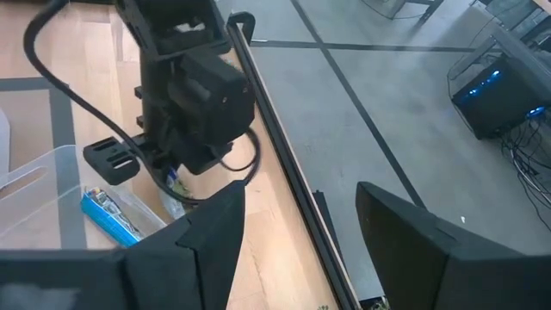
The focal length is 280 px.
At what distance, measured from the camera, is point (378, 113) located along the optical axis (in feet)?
6.684

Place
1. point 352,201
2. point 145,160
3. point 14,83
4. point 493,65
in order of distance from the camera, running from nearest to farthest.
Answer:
point 145,160 < point 14,83 < point 352,201 < point 493,65

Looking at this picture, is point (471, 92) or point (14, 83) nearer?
point (14, 83)

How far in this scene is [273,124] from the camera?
532 mm

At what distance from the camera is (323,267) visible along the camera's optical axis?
1.420ft

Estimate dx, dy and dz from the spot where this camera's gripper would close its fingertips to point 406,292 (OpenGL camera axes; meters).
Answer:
(0.024, -0.018, 0.036)

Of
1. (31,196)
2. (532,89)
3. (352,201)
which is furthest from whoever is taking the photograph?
(532,89)

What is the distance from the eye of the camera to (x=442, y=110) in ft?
7.634

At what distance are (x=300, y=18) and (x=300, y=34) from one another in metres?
0.226

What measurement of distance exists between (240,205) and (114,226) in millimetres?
316

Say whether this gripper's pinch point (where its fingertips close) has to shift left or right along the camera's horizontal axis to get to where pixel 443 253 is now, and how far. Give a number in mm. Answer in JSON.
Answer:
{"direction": "right", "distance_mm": 26}

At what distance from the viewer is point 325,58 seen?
2197 millimetres

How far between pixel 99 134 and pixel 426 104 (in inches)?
96.04

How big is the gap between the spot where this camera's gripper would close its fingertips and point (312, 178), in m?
1.463

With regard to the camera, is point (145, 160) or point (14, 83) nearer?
point (145, 160)

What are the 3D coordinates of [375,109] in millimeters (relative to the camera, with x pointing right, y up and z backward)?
(739, 331, -2055)

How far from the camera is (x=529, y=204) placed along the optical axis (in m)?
2.041

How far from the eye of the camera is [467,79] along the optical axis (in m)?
2.537

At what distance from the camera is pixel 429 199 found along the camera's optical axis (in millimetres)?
1754

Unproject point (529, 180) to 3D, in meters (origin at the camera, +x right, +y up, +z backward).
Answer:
(1.991, -0.199, -2.180)

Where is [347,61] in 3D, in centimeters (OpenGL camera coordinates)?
(58.5, 75.5, -226.4)

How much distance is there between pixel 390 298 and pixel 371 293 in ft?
4.778

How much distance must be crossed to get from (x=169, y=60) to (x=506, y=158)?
2.825 metres

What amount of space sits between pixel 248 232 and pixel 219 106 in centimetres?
24.5

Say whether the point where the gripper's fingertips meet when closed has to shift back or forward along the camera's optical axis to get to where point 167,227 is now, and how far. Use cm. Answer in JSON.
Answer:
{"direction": "back", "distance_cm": 4.0}

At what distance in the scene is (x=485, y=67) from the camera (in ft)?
7.427
